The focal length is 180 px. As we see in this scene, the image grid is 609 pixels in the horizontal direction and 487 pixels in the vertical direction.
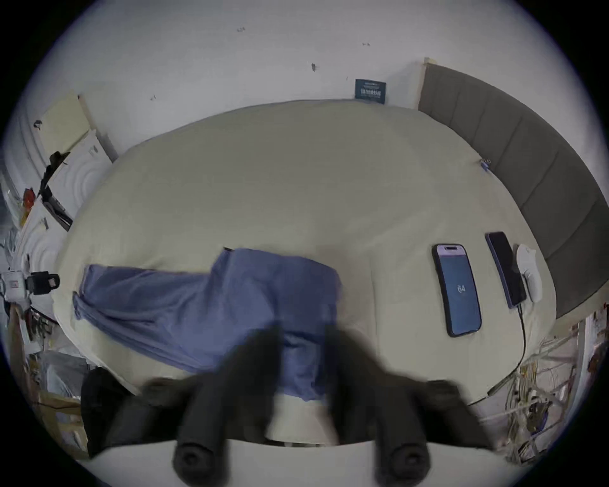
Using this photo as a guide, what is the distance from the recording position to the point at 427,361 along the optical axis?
16.9 centimetres

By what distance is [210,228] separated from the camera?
0.981 feet

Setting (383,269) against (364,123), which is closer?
(383,269)

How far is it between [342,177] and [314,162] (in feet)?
0.259

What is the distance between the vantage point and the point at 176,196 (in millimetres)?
360

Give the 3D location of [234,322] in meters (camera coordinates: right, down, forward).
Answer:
(-0.078, 0.088, 0.179)

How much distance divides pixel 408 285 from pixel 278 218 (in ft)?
0.753

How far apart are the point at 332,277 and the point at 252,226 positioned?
0.572ft

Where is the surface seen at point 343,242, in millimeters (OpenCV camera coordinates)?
(59, -3, 270)

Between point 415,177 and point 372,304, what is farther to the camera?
point 415,177

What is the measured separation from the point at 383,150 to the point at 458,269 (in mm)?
338

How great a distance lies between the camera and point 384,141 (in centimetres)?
42.8

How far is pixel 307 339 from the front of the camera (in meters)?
0.154

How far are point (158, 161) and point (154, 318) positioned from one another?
636mm

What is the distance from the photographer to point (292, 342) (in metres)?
0.153

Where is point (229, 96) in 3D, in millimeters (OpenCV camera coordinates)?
(-416, -814, 718)

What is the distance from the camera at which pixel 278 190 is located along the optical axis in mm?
336

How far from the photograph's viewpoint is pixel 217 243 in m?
0.281

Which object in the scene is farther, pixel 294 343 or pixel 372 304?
pixel 372 304

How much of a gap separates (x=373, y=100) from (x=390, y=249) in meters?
0.988

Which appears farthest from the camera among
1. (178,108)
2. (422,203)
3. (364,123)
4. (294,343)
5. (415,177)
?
(178,108)

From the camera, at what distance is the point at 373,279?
23.6 cm

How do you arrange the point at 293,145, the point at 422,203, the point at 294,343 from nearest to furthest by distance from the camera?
the point at 294,343, the point at 422,203, the point at 293,145
